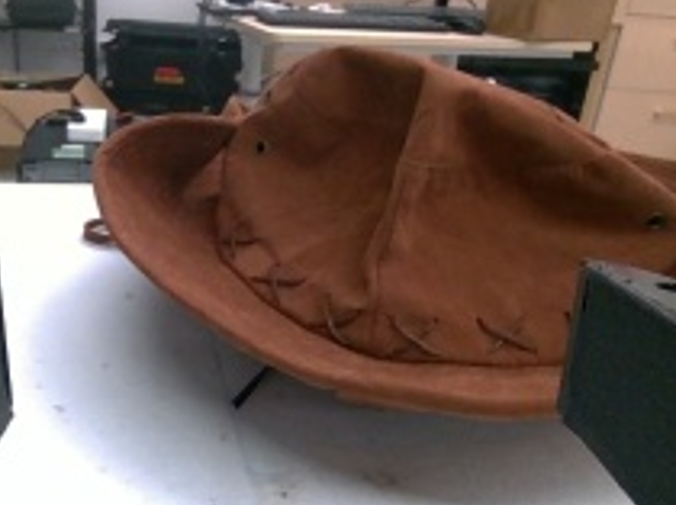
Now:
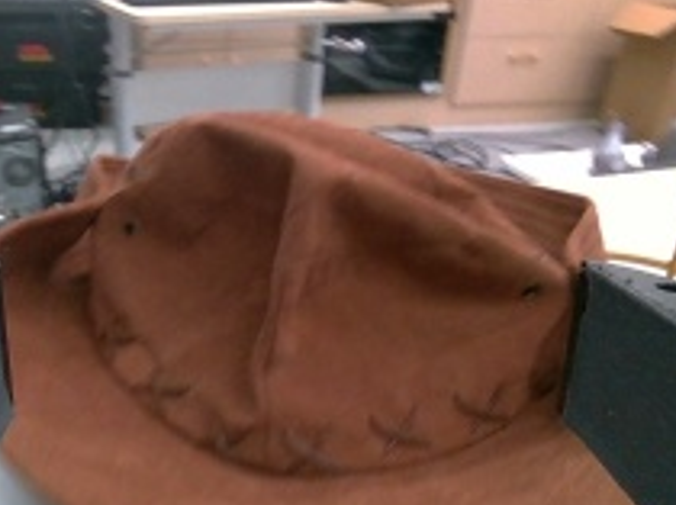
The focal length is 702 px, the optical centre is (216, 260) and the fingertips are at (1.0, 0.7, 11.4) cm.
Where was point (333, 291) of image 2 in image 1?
[451, 201]
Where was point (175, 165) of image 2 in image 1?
[309, 86]
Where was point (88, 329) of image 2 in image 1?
[212, 236]
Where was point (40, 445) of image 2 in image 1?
[165, 291]
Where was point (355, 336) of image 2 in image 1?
[470, 244]
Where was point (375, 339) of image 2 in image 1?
[489, 250]
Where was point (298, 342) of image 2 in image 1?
[413, 241]
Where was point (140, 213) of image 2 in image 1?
[271, 133]
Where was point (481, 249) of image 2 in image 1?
[606, 170]
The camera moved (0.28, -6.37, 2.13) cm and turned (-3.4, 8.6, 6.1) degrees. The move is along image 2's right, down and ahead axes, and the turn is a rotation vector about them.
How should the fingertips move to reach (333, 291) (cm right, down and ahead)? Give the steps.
Match in image 1: (451, 201)
Lens distortion: small
With the camera's turn undone = (451, 201) rotated by (3.4, -8.6, -6.1) degrees = (331, 143)
Disparity in y = 143 − 291 = -148 px
Pixels from centre = 143 − 260 = -117 px
Depth = (focal length × move down − pixels from centre × move ahead) ÷ disparity = (702 × (-6.37) − (-117) × 2.13) ÷ (-148) = (-4471.74 − (-249.21)) ÷ (-148) = -4222.53 ÷ (-148) = 28.5 cm
Right of the camera = (x − centre x) × depth ÷ focal length = (333 − 216) × 28.5 ÷ 702 = 4.8 cm
Down from the camera = (y − centre y) × depth ÷ focal length = (291 − 260) × 28.5 ÷ 702 = 1.3 cm
Offset = (right, down, depth) − fingertips = (4.8, 1.3, 28.5) − (1.0, 0.7, 11.4) = (3.8, 0.6, 17.1) cm
Would closing now pinch that exact spot? no
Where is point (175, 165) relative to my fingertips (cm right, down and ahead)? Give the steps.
Match in image 1: (309, 86)
Lens distortion: small
With the camera's turn undone = (309, 86) rotated by (3.4, -8.6, -6.1) degrees = (183, 39)
Disparity in y = 39 − 165 = -126 px
Pixels from centre = 39 − 260 = -221 px
Depth = (focal length × move down − pixels from centre × move ahead) ÷ disparity = (702 × (-6.37) − (-221) × 2.13) ÷ (-126) = (-4471.74 − (-470.73)) ÷ (-126) = -4001.01 ÷ (-126) = 31.8 cm
Right of the camera = (x − centre x) × depth ÷ focal length = (175 − 216) × 31.8 ÷ 702 = -1.9 cm
Down from the camera = (y − centre y) × depth ÷ focal length = (165 − 260) × 31.8 ÷ 702 = -4.3 cm
Offset = (right, down, depth) − fingertips = (-1.9, -4.3, 31.8) − (1.0, 0.7, 11.4) = (-2.9, -5.0, 20.4) cm
Would closing now pinch that exact spot? no
